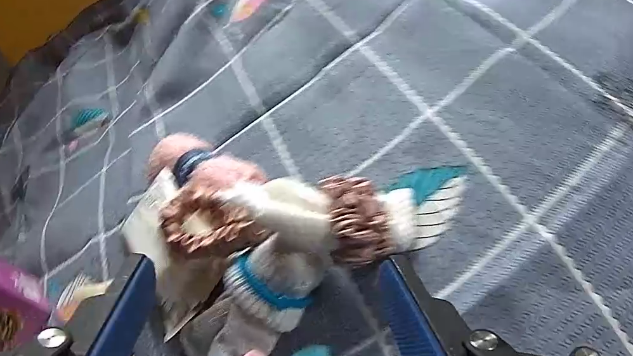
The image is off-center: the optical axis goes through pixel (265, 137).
Relative to the camera, where is the brown scrunchie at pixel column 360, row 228? Axes are x forward, y left, z up; units are inches.
7.2, -1.8, -1.4
